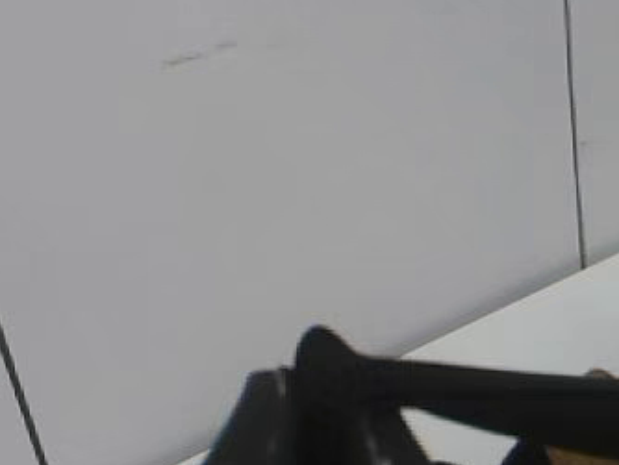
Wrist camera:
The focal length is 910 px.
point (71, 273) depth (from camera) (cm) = 52.7
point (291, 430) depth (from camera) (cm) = 10.0
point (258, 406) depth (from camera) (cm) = 10.6
